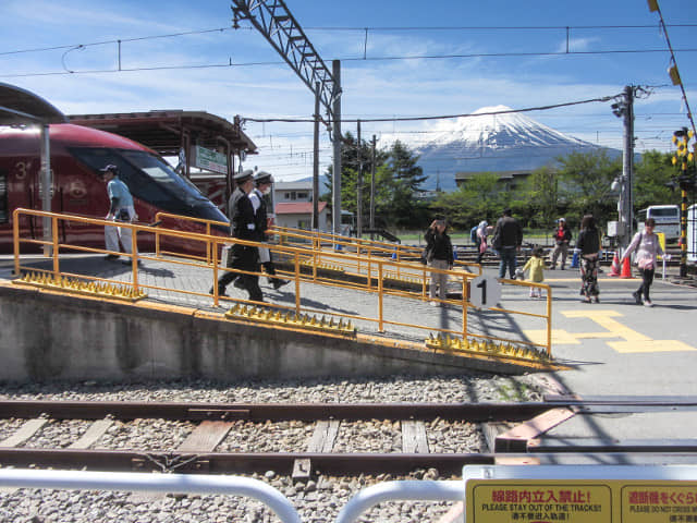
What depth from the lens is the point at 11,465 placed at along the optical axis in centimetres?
442

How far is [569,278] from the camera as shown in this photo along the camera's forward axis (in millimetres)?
15336

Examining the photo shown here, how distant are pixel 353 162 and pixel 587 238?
2538cm

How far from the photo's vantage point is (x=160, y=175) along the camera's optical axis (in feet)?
35.6

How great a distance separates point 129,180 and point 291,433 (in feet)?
24.9

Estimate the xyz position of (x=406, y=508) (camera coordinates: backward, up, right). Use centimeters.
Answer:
(-361, -172, 41)

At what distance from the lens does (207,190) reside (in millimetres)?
21984

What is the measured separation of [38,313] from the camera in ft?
21.2

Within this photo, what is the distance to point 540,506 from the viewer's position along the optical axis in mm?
1688

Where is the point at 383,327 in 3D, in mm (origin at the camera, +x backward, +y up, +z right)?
(-7324, -930, 500)

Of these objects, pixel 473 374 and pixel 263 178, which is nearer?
pixel 473 374

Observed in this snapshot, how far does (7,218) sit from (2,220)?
101 millimetres

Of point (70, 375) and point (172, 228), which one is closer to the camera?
point (70, 375)

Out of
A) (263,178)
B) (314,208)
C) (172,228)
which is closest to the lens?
(263,178)

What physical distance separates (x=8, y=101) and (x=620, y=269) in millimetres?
16531

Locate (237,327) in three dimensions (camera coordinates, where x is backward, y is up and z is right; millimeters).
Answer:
(-6258, -795, -1333)

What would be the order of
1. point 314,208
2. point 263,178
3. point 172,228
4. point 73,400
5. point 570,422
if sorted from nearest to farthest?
point 570,422, point 73,400, point 263,178, point 172,228, point 314,208

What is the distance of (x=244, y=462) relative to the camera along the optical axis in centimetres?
427

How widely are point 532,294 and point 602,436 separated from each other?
7009 mm

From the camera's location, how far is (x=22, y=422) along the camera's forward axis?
5.29 metres

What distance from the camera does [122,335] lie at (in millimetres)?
6398

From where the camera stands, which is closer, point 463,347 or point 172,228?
point 463,347

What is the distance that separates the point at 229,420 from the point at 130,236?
17.4 ft
